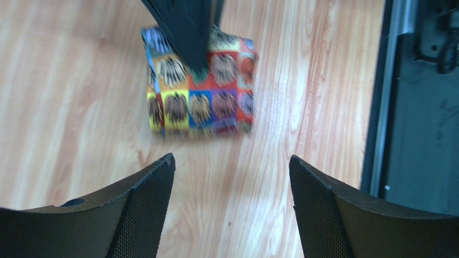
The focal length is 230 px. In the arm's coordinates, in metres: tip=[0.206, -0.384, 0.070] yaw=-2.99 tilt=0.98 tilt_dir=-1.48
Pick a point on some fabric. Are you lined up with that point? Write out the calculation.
Fabric: at (199, 99)
Spot straight below the gripper: (225, 159)
Error right in the image ≈ -0.022 m
Error up in the image ≈ 0.042 m
Image right, in the arm's axes = (cos(yaw), sin(yaw)) = (cos(-2.99), sin(-2.99)) = (-0.989, -0.151)
Image up, in the arm's axes = (-sin(yaw), cos(yaw)) = (0.151, -0.989)
Move = error right * image right + error up * image up = -0.022 * (-0.989, -0.151) + 0.042 * (0.151, -0.989) = (0.028, -0.038) m
New position = tip + move = (0.206, -0.384) + (0.028, -0.038) = (0.234, -0.422) m
Distance to move = sqrt(0.028^2 + (-0.038)^2) = 0.047 m
Lined up (within 0.02 m)? 0.047 >= 0.02, so no
